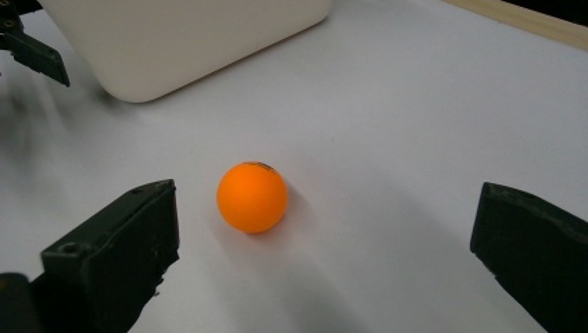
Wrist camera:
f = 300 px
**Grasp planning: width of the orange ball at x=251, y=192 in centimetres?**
3.9 cm

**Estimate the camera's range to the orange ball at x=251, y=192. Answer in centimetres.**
15.9 cm

